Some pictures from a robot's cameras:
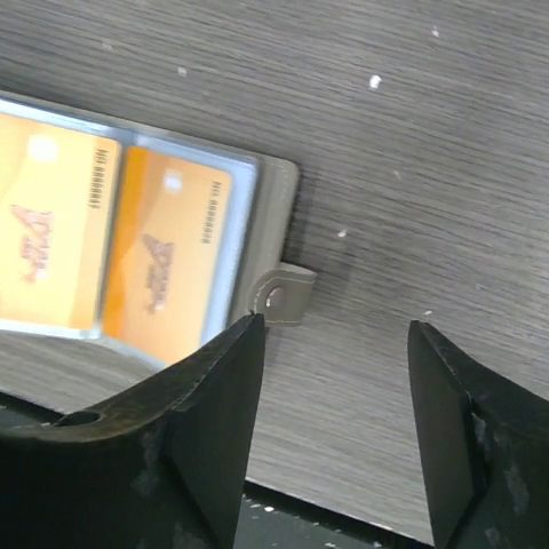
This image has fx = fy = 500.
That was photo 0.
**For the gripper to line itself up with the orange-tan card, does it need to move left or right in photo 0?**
left

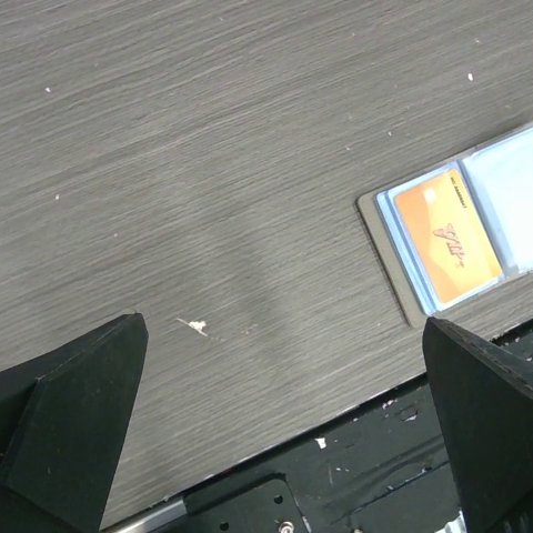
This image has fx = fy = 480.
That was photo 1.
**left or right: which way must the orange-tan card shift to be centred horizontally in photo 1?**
left

